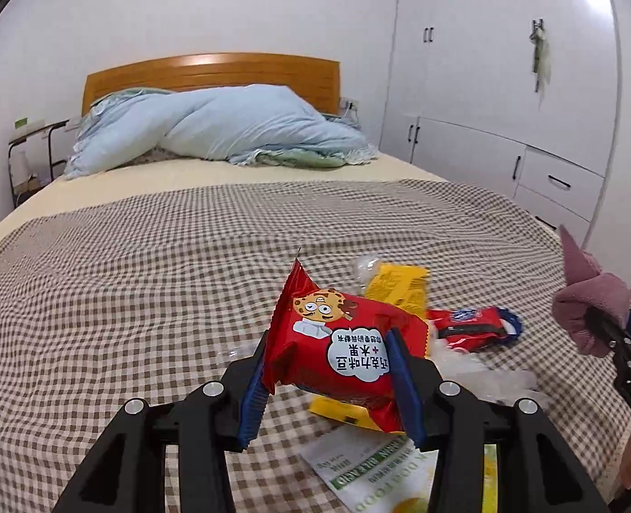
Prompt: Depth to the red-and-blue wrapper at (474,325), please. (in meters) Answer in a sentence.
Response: Along the camera's viewing axis, the red-and-blue wrapper at (474,325) is 0.263 m out.

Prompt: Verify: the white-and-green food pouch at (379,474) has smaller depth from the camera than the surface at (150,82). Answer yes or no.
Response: yes

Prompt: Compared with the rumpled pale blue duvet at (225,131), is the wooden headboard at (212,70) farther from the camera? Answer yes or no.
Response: yes

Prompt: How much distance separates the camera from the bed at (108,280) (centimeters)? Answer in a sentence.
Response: The range from the camera to the bed at (108,280) is 29.7 cm.

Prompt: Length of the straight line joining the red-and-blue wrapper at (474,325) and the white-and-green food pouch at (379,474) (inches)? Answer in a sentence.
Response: In the real scene, the red-and-blue wrapper at (474,325) and the white-and-green food pouch at (379,474) are separated by 7.7 in, point to point.

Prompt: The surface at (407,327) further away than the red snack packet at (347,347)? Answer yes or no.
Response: yes

